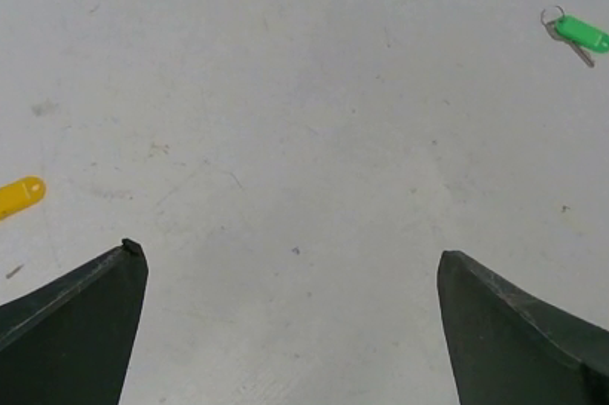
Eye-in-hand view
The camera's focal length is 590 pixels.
Question: In this photo, which way should my eyes move to go from the yellow key @ <8, 201> to the green key @ <569, 27>, right or left?
Answer: right

Question: Scanning this photo from bottom to top, which of the green key @ <569, 27> or the yellow key @ <8, 201> do you reach last?
Answer: the green key

Question: Would pushing the yellow key @ <8, 201> toward the gripper mean moving it rightward in the camera's view?
Answer: yes

Question: Is less or more of the green key @ <569, 27> found on the photo's left half than on its right half?
Answer: less

